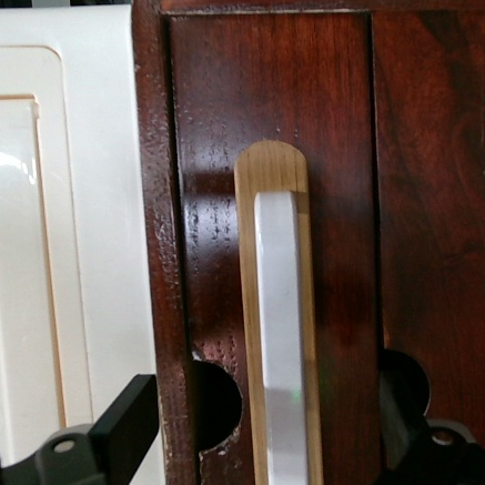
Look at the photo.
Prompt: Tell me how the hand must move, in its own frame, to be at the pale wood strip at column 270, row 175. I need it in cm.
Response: 0.2 centimetres right, 6.9 centimetres up, 2.1 centimetres forward

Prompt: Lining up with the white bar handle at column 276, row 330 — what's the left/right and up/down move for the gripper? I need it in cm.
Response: 0.5 centimetres right, 1.8 centimetres up

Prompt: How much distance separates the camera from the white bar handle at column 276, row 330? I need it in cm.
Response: 15.0 centimetres

